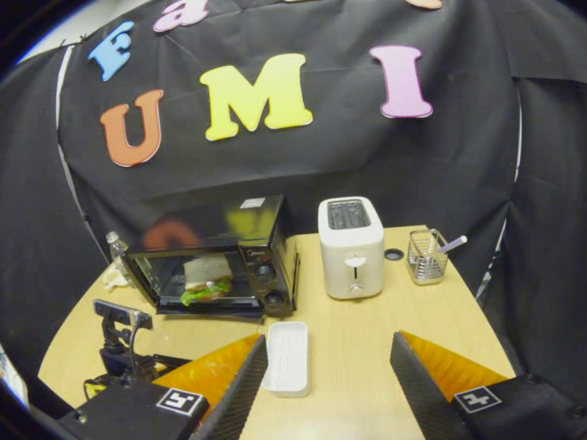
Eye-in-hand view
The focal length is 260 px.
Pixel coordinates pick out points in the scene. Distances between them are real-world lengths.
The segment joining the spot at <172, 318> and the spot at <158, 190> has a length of 59.3 cm.
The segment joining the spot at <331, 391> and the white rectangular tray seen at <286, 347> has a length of 12.6 cm.
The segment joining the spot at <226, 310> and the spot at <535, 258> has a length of 99.4 cm.
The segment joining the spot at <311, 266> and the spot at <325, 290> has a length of 10.6 cm.
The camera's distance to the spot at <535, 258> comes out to 56.7 cm.
